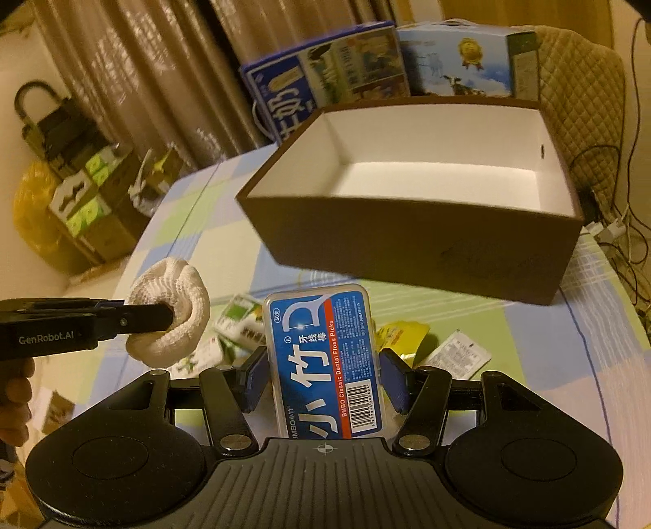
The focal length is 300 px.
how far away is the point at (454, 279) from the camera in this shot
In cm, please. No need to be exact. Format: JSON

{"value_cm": 28}

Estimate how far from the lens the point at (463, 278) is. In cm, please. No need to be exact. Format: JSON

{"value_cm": 28}

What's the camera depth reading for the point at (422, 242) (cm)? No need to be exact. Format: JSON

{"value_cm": 26}

